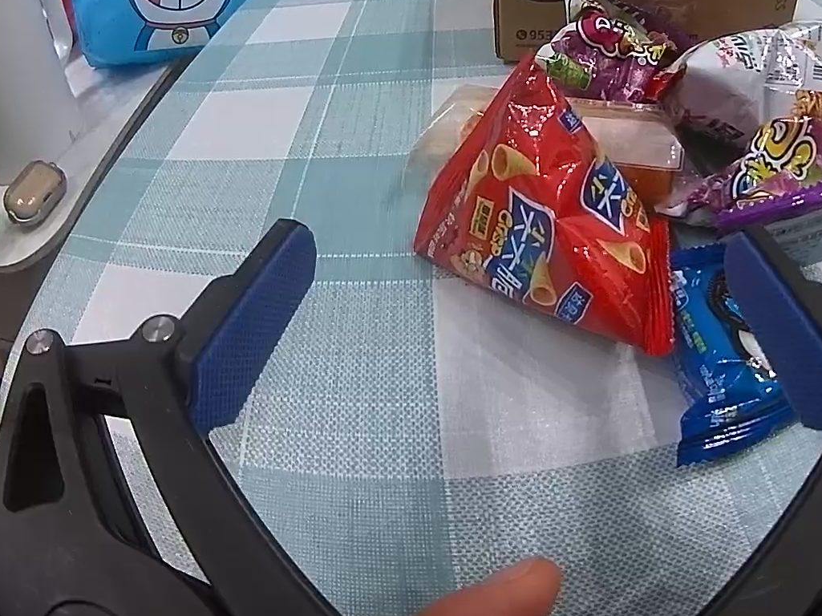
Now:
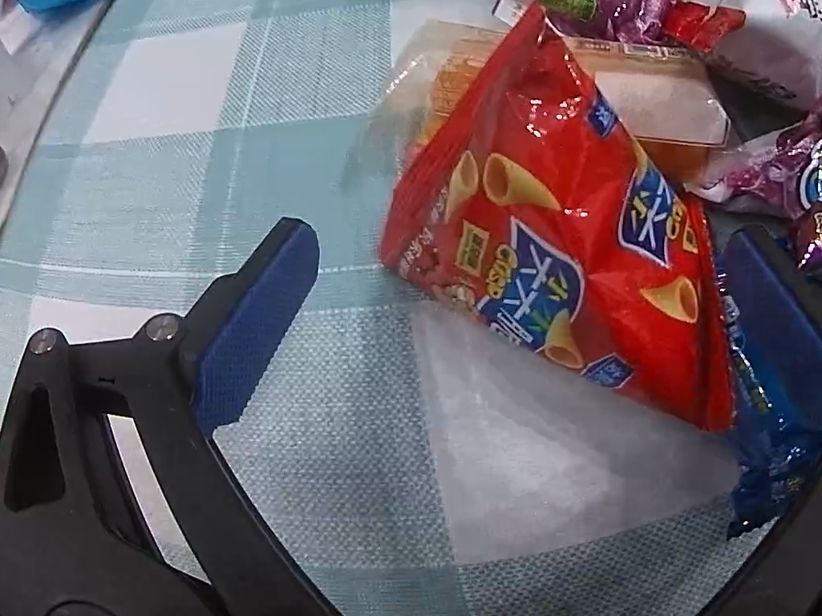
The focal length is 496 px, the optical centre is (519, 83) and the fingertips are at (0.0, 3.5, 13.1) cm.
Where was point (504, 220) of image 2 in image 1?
[504, 191]
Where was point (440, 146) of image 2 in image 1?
[462, 156]
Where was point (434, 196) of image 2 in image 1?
[456, 191]
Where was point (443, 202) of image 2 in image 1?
[464, 189]
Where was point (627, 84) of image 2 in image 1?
[604, 124]
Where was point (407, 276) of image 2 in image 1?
[433, 255]
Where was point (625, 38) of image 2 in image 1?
[613, 100]
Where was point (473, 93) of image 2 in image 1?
[487, 113]
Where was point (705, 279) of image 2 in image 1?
[656, 253]
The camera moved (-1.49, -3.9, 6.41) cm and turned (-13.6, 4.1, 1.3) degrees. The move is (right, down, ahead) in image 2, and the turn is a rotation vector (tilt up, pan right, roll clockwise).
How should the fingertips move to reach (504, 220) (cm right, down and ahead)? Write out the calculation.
Match in image 1: (504, 191)
Lens distortion: small
Corrected for the turn = (504, 191) rotated by (13.6, -4.1, -1.3) degrees = (470, 72)
Shift in y = 72 − 220 = -148 px
Pixels from centre = 72 − 83 = -11 px
Depth = (focal length × move down − pixels from centre × move ahead) / shift = (496 × (-3.9) − (-11) × 6.41) / (-148) = (-1934.4 − (-70.51)) / (-148) = -1863.89 / (-148) = 12.6 cm
Right of the camera = (x − centre x) × depth / focal length = (504 − 519) × 12.6 / 496 = -0.4 cm
Down from the camera = (y − centre y) × depth / focal length = (220 − 83) × 12.6 / 496 = 3.5 cm
Offset = (right, down, depth) − fingertips = (-0.4, 3.5, 12.6) − (0.0, 3.5, 13.1) = (-0.4, 0.0, -0.5) cm
Between the fingers? yes
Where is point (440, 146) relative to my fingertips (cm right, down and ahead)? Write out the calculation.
Match in image 1: (462, 156)
Lens distortion: small
Corrected for the turn = (462, 156) rotated by (13.6, -4.1, -1.3) degrees = (426, 39)
Shift in y = 39 − 146 = -107 px
Pixels from centre = 39 − 83 = -44 px
Depth = (focal length × move down − pixels from centre × move ahead) / shift = (496 × (-3.9) − (-44) × 6.41) / (-107) = (-1934.4 − (-282.04)) / (-107) = -1652.36 / (-107) = 15.4 cm
Right of the camera = (x − centre x) × depth / focal length = (440 − 519) × 15.4 / 496 = -2.5 cm
Down from the camera = (y − centre y) × depth / focal length = (146 − 83) × 15.4 / 496 = 2.0 cm
Offset = (right, down, depth) − fingertips = (-2.5, 2.0, 15.4) − (0.0, 3.5, 13.1) = (-2.5, -1.5, 2.3) cm
Between the fingers? no
